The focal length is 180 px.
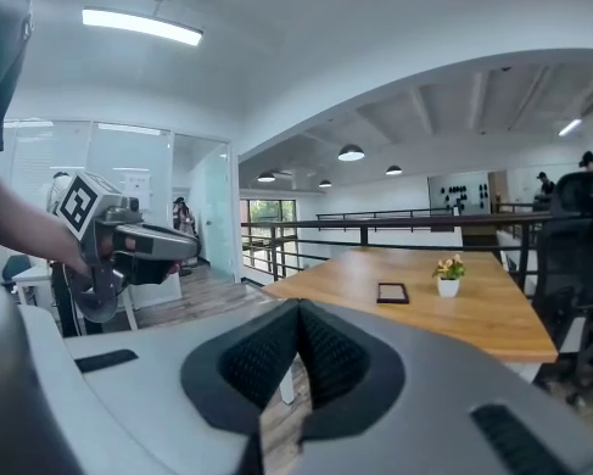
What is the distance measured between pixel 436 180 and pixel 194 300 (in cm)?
743.6

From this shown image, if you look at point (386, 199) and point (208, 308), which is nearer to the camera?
point (208, 308)

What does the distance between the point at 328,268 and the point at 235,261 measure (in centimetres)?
225.5

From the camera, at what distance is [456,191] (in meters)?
4.910

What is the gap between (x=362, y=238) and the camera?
162.7cm

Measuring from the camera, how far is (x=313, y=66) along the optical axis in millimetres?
1632

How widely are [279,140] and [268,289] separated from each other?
2233 mm

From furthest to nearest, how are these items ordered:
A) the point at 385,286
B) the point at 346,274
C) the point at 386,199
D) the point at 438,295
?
the point at 386,199 > the point at 346,274 > the point at 385,286 > the point at 438,295

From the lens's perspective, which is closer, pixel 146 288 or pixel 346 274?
pixel 346 274

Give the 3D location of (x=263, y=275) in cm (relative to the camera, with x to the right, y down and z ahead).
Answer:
(-52.0, 61.6, 291.1)

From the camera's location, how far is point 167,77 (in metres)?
1.725

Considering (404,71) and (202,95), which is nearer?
(404,71)

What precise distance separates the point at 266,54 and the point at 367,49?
1.667 metres

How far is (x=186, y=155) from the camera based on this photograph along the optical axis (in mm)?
2871

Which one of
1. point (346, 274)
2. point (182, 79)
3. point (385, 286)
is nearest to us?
point (385, 286)

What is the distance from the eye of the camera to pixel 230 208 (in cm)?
281.7

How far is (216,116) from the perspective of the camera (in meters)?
2.412

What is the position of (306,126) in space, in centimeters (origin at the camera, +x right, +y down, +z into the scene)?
(11.8, -134.3, 196.6)

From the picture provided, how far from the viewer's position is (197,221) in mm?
3777

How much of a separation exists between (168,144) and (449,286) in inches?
122.73

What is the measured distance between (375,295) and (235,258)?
8.582 ft

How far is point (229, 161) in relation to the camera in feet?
8.915

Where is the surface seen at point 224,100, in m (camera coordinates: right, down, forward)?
(-1.230, -2.261, 2.448)
